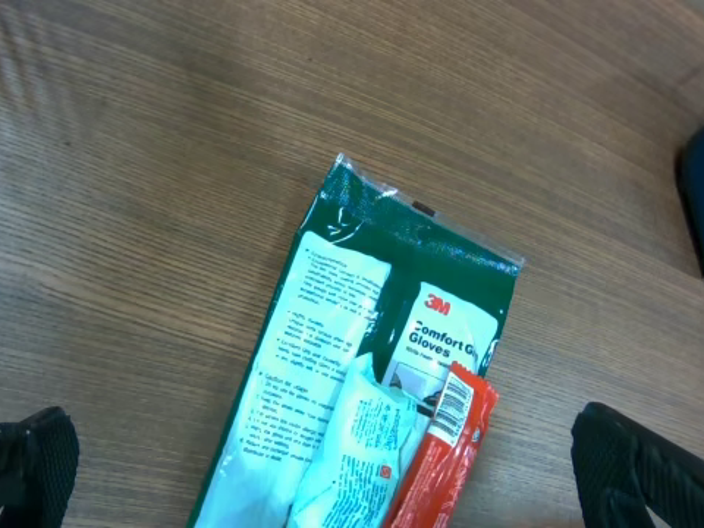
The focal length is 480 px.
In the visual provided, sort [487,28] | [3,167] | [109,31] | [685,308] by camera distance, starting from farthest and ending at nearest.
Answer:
[685,308]
[487,28]
[109,31]
[3,167]

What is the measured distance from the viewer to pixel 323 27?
28.5 cm

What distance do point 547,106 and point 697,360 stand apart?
221mm

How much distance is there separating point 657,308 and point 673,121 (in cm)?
15.7

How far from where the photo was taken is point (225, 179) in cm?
25.0

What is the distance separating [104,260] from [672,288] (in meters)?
0.389

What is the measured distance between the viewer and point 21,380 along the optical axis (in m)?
0.203

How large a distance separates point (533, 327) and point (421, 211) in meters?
0.110

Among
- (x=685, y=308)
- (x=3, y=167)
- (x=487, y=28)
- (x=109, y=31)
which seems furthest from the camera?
(x=685, y=308)

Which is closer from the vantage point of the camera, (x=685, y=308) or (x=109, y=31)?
(x=109, y=31)

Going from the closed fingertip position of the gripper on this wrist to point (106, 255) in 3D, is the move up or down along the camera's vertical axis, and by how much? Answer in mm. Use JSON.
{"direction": "up", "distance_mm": 38}

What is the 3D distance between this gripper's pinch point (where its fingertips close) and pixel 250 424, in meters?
0.143

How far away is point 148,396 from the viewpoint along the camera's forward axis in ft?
0.728

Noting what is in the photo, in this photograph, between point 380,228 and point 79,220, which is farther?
point 380,228

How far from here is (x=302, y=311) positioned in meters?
0.244

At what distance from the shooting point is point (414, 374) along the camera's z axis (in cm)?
26.0

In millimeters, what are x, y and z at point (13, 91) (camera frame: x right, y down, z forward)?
(-162, -83, 217)

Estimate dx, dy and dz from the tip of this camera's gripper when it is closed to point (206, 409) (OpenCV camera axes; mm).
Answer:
(-66, 38, 136)

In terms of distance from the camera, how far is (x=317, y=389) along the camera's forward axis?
0.239 m

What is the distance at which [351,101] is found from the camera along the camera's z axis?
0.286m

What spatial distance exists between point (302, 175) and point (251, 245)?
0.165ft

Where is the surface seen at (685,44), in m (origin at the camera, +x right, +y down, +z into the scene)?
(0.281, -0.185, 0.416)

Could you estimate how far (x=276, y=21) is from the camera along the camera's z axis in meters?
0.274

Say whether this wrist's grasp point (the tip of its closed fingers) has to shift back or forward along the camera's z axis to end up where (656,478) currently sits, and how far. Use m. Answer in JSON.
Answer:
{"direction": "back", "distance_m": 0.022}

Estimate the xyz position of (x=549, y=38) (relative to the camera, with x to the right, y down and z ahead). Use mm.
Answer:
(144, -165, 356)

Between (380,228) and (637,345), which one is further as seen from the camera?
(637,345)

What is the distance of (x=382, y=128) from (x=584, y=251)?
16.9cm
